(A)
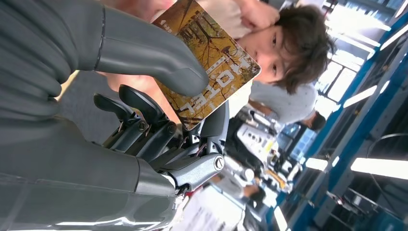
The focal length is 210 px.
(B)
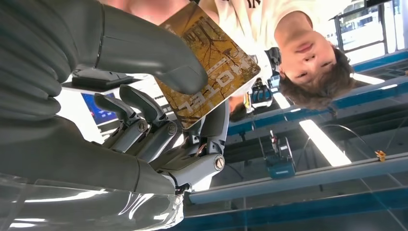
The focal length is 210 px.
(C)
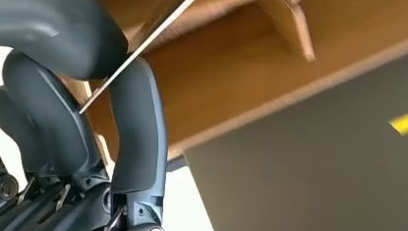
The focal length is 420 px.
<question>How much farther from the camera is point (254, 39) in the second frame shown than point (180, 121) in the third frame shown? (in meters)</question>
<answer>0.51</answer>
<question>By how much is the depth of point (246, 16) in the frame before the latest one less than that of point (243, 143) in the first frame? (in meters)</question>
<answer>1.25</answer>
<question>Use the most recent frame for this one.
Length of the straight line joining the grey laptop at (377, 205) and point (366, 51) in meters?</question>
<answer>0.12</answer>
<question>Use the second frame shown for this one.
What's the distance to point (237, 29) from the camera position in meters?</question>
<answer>0.69</answer>
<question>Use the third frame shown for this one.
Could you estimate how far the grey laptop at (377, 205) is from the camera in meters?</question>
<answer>0.28</answer>
